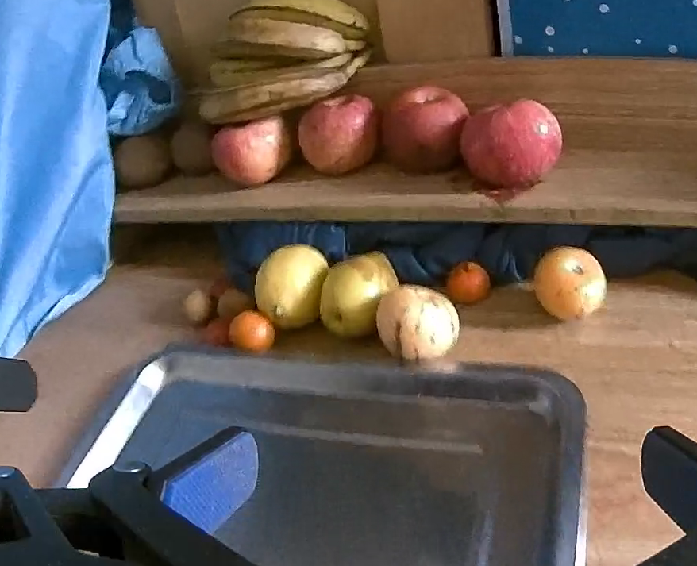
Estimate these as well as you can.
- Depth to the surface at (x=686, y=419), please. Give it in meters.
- Its depth is about 0.285m.
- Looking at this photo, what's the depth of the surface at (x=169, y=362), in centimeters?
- Somewhere near 41.6cm.
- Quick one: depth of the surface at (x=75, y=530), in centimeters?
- Looks like 8.3cm.
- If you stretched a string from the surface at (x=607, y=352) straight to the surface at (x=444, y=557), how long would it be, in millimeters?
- Roughly 170mm in a straight line.
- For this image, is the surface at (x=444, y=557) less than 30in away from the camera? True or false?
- true
